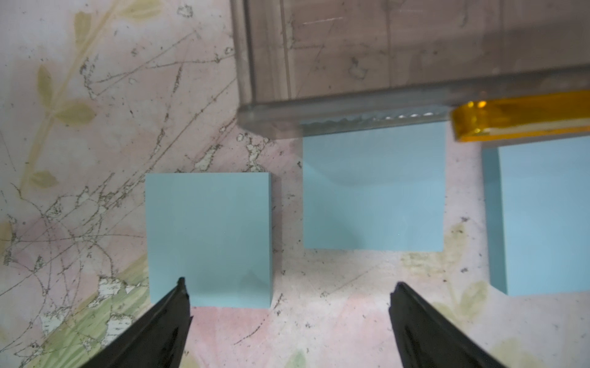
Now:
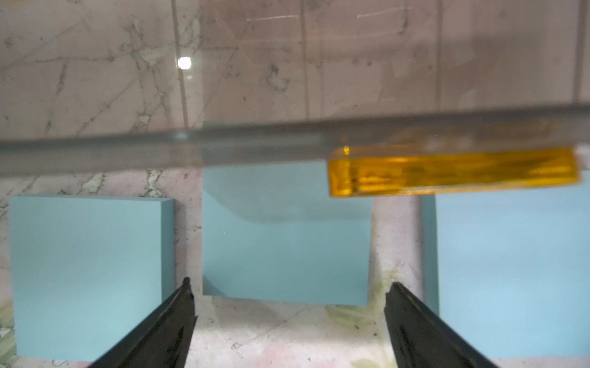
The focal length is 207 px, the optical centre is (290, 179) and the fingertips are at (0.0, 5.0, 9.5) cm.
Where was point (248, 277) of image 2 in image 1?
[341, 231]
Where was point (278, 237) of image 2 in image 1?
[366, 197]
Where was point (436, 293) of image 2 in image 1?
[501, 241]
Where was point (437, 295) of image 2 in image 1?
[503, 242]
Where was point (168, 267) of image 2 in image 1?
[270, 229]
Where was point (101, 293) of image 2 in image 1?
[217, 251]
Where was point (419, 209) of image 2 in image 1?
[481, 172]
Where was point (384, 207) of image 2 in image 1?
[451, 172]
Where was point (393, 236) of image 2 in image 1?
[459, 196]
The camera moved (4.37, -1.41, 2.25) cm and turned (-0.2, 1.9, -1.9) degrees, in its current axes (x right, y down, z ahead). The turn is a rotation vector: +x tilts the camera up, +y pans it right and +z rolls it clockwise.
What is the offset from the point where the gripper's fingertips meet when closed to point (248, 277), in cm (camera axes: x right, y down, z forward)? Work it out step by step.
In image 1: (341, 231)
Lens distortion: small
Without the rotation = (341, 231) rotated by (0.2, -1.9, 1.9) degrees = (332, 231)
Parallax in x = 332 − 248 = 84 px
Pixels from centre = 332 − 290 = 42 px
Depth = (focal length × move right − pixels from centre × move ahead) / parallax = (207 × 4.37 − 42 × 2.25) / 84 = (904.59 − 94.5) / 84 = 810.09 / 84 = 9.6 cm
Right of the camera ≈ -2.0 cm
Down from the camera ≈ 4.3 cm
Offset = (right, down, depth) − fingertips = (-2.0, 4.3, 9.6) − (0.0, 5.0, 9.5) = (-2.0, -0.7, 0.1) cm
Is that point where the fingertips would close? yes
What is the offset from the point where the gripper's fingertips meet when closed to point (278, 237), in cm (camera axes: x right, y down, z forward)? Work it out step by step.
In image 1: (366, 197)
Lens distortion: small
Without the rotation = (366, 197) rotated by (0.2, -1.9, 1.9) degrees = (358, 198)
Parallax in x = 358 − 278 = 80 px
Pixels from centre = 358 − 290 = 68 px
Depth = (focal length × move right − pixels from centre × move ahead) / parallax = (207 × 4.37 − 68 × 2.25) / 80 = (904.59 − 153) / 80 = 751.59 / 80 = 9.4 cm
Right of the camera = (x − centre x) × depth / focal length = (278 − 290) × 9.4 / 207 = -0.5 cm
Down from the camera = (y − centre y) × depth / focal length = (237 − 179) × 9.4 / 207 = 2.6 cm
Offset = (right, down, depth) − fingertips = (-0.5, 2.6, 9.4) − (0.0, 5.0, 9.5) = (-0.5, -2.4, -0.1) cm
Is that point where the fingertips would close? no
